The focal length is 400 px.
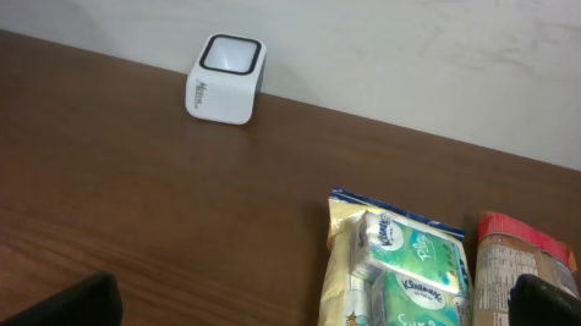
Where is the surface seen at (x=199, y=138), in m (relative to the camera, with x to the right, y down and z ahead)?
(-0.112, -0.031, 0.503)

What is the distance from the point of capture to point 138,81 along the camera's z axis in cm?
62.7

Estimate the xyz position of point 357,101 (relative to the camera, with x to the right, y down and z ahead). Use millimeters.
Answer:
(107, -97, 621)

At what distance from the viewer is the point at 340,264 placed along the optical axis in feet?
0.99

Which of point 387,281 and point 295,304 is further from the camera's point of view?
point 295,304

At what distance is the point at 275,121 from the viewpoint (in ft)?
1.88

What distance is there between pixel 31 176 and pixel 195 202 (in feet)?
0.52

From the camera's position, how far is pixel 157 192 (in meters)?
0.40

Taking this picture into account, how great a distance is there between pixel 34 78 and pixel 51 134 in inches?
7.05

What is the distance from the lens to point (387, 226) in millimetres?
296

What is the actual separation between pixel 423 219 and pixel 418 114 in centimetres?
28.4

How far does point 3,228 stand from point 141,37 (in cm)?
43.3

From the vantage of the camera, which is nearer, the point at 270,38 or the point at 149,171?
the point at 149,171

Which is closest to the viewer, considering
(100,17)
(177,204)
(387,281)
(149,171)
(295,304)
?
(387,281)

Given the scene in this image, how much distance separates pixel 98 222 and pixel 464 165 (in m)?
0.45

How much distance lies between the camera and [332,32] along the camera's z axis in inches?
22.82

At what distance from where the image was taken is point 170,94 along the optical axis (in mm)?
603

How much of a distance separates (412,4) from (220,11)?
29.0 cm

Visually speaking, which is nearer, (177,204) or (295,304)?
(295,304)

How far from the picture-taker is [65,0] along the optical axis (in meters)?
0.68

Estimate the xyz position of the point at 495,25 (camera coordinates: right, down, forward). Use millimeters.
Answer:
(277, -186, 510)

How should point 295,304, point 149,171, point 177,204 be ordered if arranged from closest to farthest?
point 295,304 → point 177,204 → point 149,171

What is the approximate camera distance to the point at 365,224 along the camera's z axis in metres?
0.29
